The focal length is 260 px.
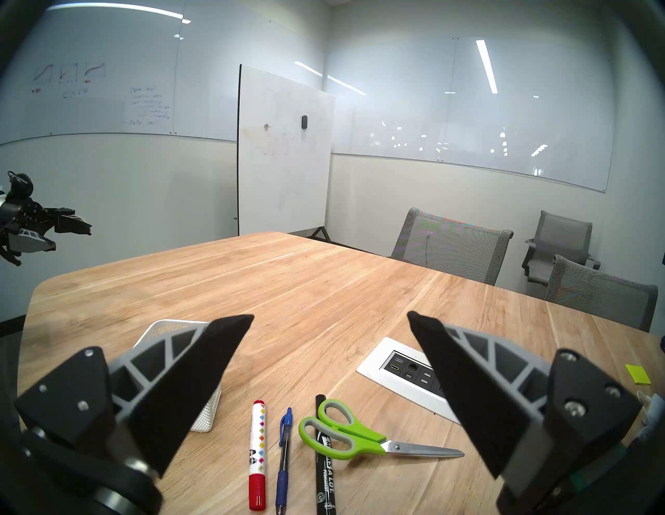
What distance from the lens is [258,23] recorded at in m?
2.017

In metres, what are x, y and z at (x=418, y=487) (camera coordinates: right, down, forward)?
(0.098, 0.263, 0.230)

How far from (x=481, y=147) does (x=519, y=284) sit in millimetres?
1240

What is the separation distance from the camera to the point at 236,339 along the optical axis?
9.7 cm

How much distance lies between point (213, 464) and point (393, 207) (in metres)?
2.632

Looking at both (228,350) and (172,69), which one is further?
(172,69)

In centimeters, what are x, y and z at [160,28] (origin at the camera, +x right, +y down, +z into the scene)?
(-125.1, -164.5, 143.1)

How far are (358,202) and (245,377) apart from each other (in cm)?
267.5

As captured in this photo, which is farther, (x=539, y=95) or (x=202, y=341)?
(x=539, y=95)

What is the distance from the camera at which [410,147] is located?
2.411 metres

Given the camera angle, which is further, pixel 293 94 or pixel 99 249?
pixel 293 94

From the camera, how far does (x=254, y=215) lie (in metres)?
2.333

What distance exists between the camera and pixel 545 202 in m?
1.823

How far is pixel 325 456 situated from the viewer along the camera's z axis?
0.251 m

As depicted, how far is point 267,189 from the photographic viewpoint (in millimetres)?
2363

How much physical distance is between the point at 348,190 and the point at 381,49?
1522 mm

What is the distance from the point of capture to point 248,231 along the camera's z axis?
7.631 feet
